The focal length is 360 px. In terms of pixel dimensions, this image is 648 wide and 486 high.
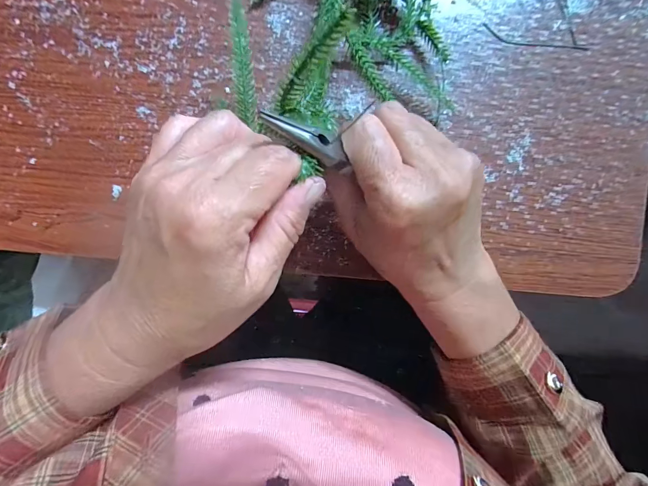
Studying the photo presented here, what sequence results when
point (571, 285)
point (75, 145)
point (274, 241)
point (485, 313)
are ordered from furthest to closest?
1. point (571, 285)
2. point (75, 145)
3. point (485, 313)
4. point (274, 241)

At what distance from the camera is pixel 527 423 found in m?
0.210

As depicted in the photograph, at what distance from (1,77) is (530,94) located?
1.139ft

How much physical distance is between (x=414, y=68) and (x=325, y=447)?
234 mm

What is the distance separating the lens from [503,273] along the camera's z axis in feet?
0.816

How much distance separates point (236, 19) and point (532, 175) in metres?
0.212

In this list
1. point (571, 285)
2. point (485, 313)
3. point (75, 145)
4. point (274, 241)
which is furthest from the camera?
point (571, 285)

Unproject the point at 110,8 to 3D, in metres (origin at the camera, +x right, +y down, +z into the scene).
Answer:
(-0.137, -0.151, 0.229)

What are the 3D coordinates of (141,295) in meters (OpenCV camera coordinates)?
(-0.076, 0.022, 0.147)

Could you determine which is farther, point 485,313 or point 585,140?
point 585,140

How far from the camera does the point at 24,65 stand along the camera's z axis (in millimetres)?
228

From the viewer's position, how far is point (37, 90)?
0.751 ft

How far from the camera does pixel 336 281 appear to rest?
16.90 inches

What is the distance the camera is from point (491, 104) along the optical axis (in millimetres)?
243

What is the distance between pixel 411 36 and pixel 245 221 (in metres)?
0.179

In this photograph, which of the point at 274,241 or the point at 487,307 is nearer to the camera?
the point at 274,241

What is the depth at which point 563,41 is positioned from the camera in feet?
0.798

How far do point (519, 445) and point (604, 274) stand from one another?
133mm

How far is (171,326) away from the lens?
0.483 feet

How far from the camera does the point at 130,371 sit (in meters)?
0.154

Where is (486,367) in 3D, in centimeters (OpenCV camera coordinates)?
(9.4, 7.2, 20.6)

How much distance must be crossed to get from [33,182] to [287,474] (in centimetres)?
23.5

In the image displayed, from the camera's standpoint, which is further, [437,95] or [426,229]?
[437,95]
